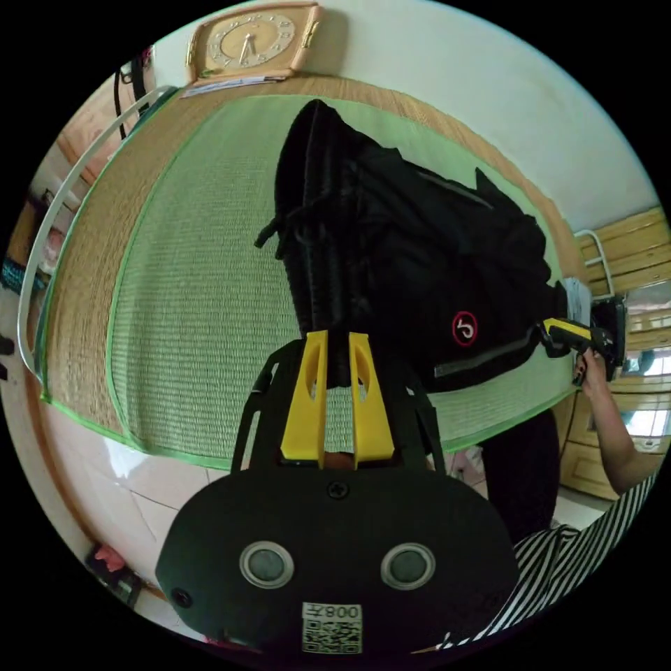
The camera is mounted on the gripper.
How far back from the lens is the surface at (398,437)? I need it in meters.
Roughly 0.07 meters.

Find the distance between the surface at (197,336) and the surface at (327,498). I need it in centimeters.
Looks like 18 centimeters.

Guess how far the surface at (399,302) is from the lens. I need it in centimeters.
The depth is 19 centimeters.

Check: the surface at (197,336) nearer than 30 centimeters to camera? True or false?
true

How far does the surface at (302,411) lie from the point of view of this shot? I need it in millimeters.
Estimated at 74 millimeters.

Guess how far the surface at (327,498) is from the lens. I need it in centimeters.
Around 4 centimeters.

